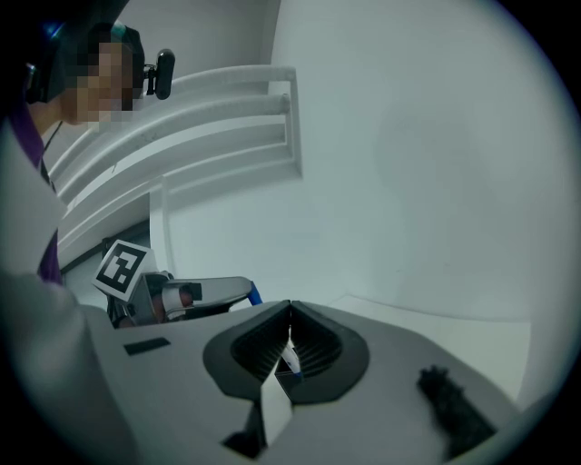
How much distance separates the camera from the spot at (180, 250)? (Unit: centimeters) Approximately 65 centimeters.
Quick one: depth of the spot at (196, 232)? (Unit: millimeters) Approximately 697 millimeters.
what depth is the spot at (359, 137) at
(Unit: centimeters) Approximately 39 centimeters.
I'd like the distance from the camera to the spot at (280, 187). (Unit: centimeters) Approximately 86 centimeters.
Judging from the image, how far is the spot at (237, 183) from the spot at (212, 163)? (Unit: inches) Approximately 10 inches.
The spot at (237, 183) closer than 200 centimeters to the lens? Yep.
